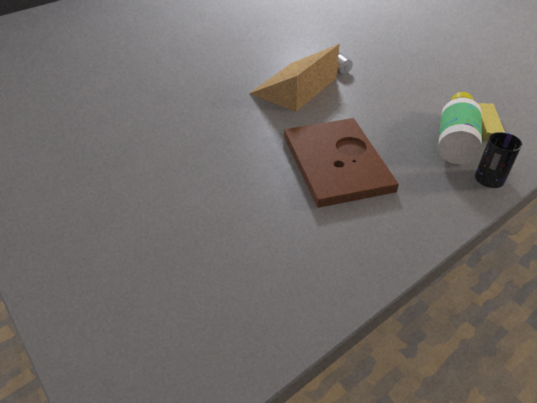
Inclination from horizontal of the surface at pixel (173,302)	0°
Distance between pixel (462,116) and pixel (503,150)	0.083 metres
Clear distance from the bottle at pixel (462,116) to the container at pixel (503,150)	0.007 metres
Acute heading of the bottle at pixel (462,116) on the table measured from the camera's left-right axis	72°
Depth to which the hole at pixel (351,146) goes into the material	0.005 metres
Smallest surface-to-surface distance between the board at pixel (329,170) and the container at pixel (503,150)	0.105 metres
